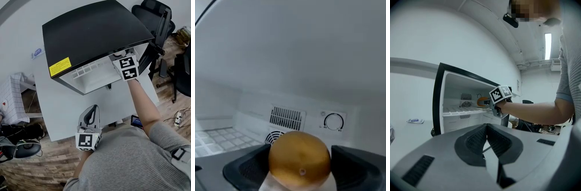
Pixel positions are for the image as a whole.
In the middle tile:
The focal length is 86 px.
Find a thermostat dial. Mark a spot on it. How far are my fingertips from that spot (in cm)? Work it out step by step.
Where the fingertips would meet: pixel (294, 144), depth ≈ 10.7 cm
Thermostat dial: pixel (333, 121), depth ≈ 19.0 cm
Forward = object depth - fingertip depth = 19.0 - 10.7 = 8.3 cm
Right of the fingertips ≈ 8.5 cm
Down from the fingertips ≈ -1.2 cm
Distance = sqrt(forward^2 + right^2 + down^2) = sqrt(8.3^2 + 8.5^2 + (-1.2)^2) = 11.9 cm
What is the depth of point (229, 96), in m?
0.23
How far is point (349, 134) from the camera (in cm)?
17.5
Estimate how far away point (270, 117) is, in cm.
23.2
